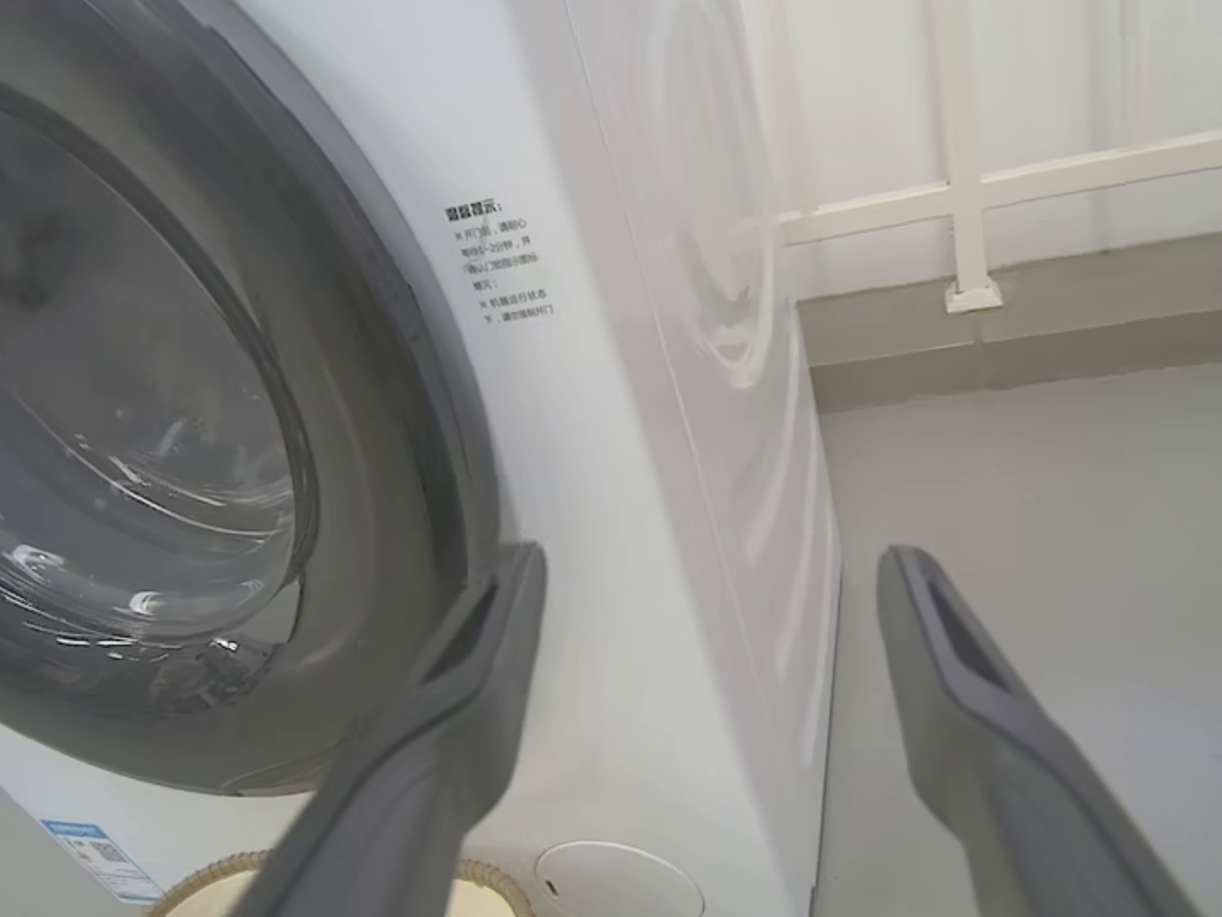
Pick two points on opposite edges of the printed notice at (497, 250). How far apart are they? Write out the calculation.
Physical size ≈ 4.6 cm
Opposite edges: (483, 199), (518, 321)
Size in pixels = √((518 - 483)² + (321 - 199)²) = 127 px
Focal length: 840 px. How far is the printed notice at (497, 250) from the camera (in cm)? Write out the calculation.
Depth = focal length · physical size / size in pixels = 840 · 4.6 / 127 = 30.4 cm
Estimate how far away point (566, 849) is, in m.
0.521
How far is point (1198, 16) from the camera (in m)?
1.015
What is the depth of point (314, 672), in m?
0.437
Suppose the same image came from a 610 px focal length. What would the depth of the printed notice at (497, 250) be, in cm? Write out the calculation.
Depth = focal length · physical size / size in pixels = 610 · 4.6 / 127 = 22.1 cm
